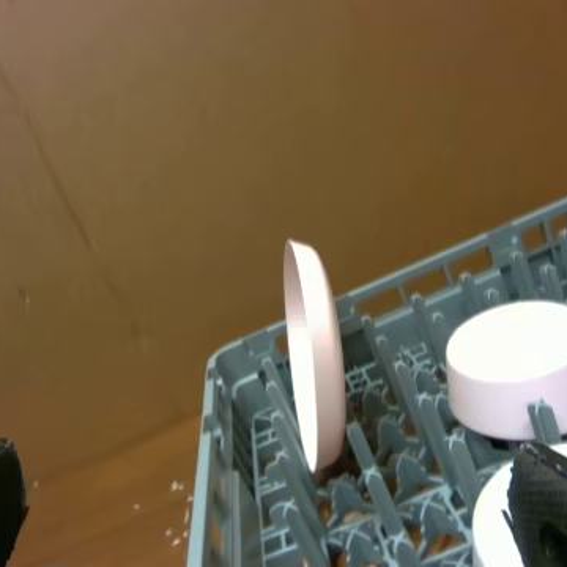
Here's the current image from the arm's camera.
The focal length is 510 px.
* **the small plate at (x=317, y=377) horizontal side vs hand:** right
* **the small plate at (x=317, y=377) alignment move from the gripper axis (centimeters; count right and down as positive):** 3.2, 11.9
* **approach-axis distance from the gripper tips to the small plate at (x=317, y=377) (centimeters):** 19.8
